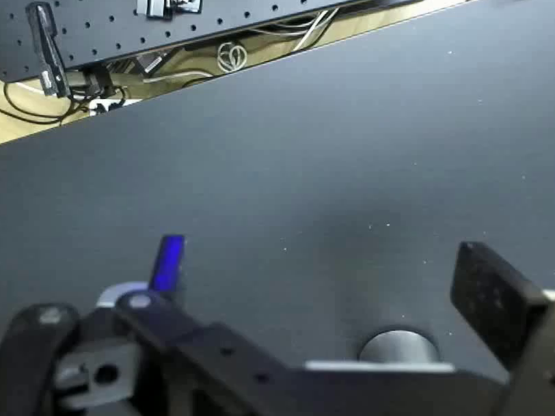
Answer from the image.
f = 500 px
the rounded grey form at (398,347) depth (from camera) ... 57.7 cm.
measured depth of the surface at (505,148) ... 54.8 cm.
the surface at (2,404) depth value ... 8.0 cm.
